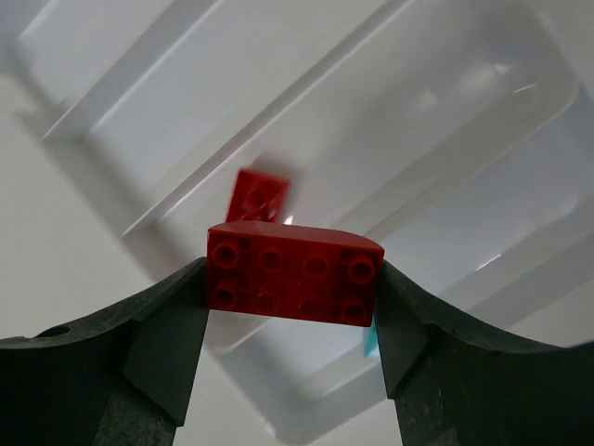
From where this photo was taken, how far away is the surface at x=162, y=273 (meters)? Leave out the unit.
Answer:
0.244
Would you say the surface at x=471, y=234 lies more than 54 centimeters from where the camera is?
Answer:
no
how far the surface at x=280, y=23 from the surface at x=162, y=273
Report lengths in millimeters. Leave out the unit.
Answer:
180
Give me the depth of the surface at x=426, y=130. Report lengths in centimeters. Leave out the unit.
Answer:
23.1
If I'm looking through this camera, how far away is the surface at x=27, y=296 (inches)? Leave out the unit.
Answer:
11.7
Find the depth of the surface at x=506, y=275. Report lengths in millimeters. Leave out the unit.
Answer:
242
